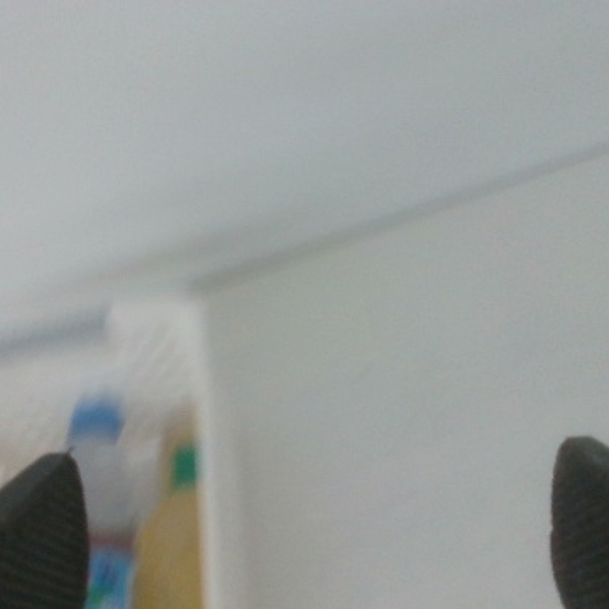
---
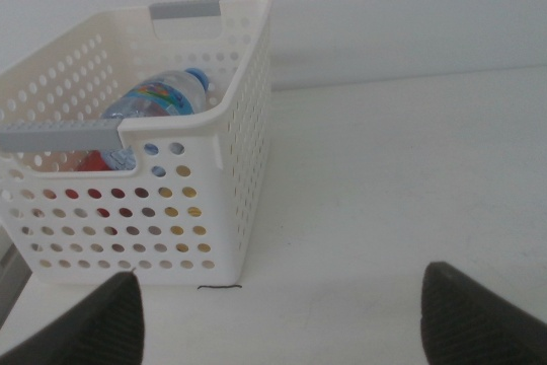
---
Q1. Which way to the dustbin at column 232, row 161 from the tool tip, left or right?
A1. left

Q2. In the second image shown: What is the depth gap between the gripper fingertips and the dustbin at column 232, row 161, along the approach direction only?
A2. approx. 17 centimetres

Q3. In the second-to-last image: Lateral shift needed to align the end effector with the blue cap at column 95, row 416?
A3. left by 14 centimetres

